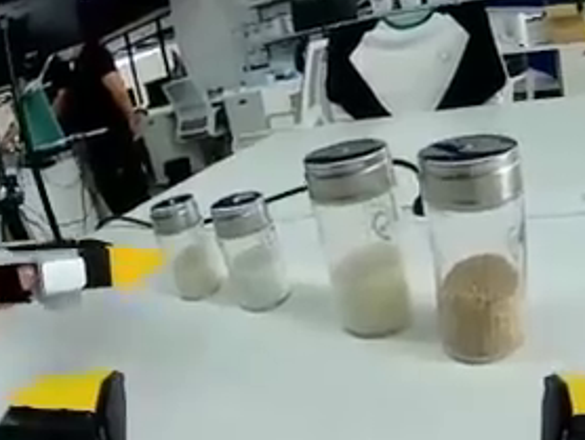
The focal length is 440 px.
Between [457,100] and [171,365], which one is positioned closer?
[171,365]

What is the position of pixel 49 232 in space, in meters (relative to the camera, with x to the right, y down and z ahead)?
(-1.141, 0.080, 1.861)

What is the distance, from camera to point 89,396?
9.6 centimetres

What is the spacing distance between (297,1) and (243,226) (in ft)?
12.223

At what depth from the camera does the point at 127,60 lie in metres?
5.619

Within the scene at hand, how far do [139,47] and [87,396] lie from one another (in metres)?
6.361

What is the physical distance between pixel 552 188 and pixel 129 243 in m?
0.545

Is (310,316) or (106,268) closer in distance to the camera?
(106,268)

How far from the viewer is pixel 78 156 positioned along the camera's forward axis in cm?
192.7

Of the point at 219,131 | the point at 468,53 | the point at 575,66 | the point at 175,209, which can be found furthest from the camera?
the point at 219,131

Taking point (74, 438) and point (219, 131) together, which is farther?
point (219, 131)

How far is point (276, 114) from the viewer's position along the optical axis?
3343mm

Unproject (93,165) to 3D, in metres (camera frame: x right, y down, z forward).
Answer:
(-0.984, -0.250, 2.021)

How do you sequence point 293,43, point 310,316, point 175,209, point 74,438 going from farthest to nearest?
point 293,43, point 175,209, point 310,316, point 74,438

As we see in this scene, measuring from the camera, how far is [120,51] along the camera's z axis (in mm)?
5597

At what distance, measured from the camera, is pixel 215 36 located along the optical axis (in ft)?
18.194

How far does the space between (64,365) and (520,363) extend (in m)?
0.346

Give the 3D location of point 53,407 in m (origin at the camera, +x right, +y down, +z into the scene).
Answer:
(-0.058, 0.046, 0.089)

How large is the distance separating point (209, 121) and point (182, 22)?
2752 mm

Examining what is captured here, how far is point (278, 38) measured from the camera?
209.84 inches

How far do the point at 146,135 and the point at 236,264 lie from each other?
162.17 inches

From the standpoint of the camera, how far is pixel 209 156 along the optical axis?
4.070m

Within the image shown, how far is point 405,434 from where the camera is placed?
0.662 feet
